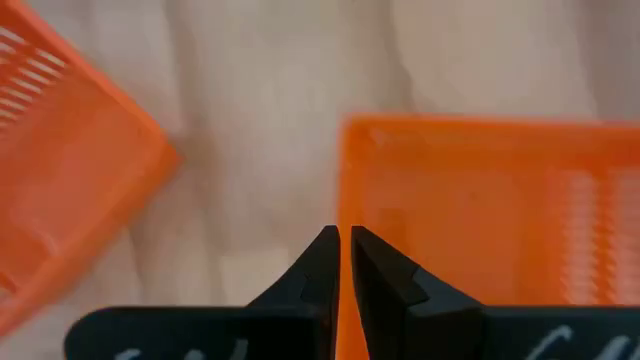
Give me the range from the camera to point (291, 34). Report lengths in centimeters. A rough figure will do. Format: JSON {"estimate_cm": 20}
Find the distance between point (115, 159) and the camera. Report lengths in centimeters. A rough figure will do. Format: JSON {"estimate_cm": 19}
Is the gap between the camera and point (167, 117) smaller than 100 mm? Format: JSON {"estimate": false}
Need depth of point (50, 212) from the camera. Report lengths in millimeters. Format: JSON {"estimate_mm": 193}
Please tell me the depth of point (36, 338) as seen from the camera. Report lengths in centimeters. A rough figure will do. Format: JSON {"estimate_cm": 19}
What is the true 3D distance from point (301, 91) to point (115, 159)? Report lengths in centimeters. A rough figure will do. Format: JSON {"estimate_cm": 12}
